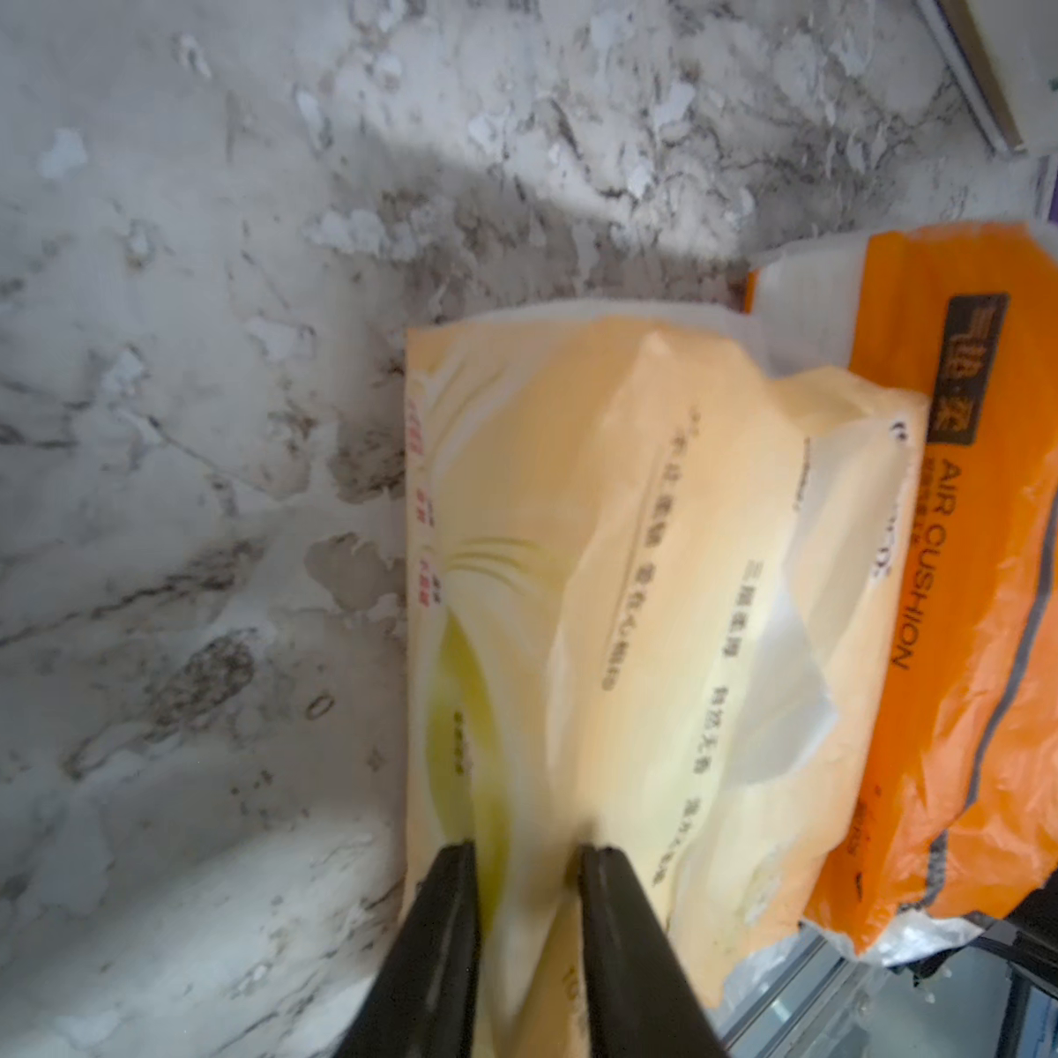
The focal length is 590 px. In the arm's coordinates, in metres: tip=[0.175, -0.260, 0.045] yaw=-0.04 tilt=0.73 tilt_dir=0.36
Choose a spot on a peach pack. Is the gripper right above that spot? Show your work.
Peach pack: pixel (636, 593)
Where the gripper would land: (425, 779)
Gap right in the image ≈ 0.001 m
Gap up in the image ≈ 0.049 m
Image right, in the arm's axes = (cos(yaw), sin(yaw)) = (cos(-0.04), sin(-0.04)) = (0.999, -0.040)
Image up, in the arm's axes = (-sin(yaw), cos(yaw)) = (0.040, 0.999)
Move = gap right × image right + gap up × image up = 0.001 × (0.999, -0.040) + 0.049 × (0.040, 0.999) = (0.003, 0.049) m
New position = tip + move = (0.175, -0.260) + (0.003, 0.049) = (0.178, -0.211) m
Distance to move = √(0.003² + 0.049²) = 0.049 m
Lined up (within 0.02 m)? 0.049 ≥ 0.02, so no
